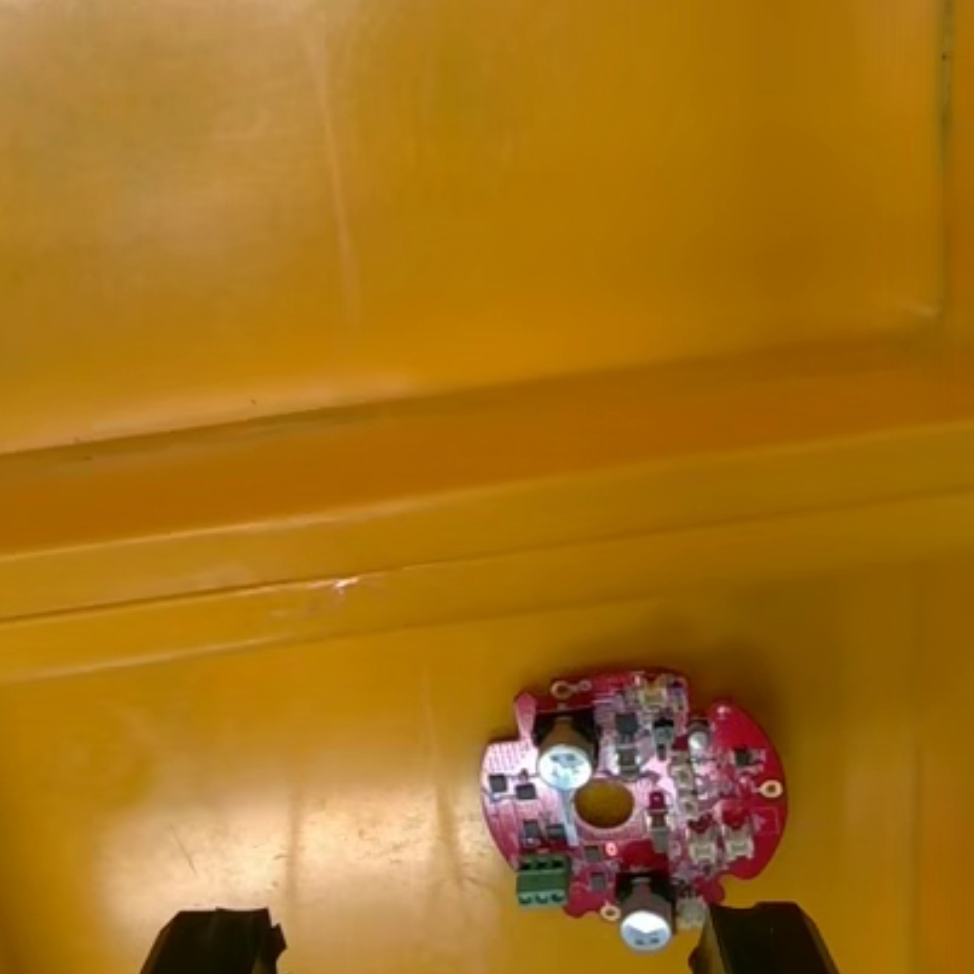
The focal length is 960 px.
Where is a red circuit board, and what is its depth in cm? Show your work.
Pixel: (694, 798)
Opposite edges: (484, 781), (786, 807)
Apparent span = √((786 − 484)² + (807 − 781)²) = 303 px
Actual span ≈ 9.0 cm
Depth = focal length × actual span ÷ apparent span = 960 × 9.0 ÷ 303 = 28.5 cm
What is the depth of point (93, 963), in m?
0.313
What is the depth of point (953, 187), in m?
0.238
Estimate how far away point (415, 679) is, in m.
0.280
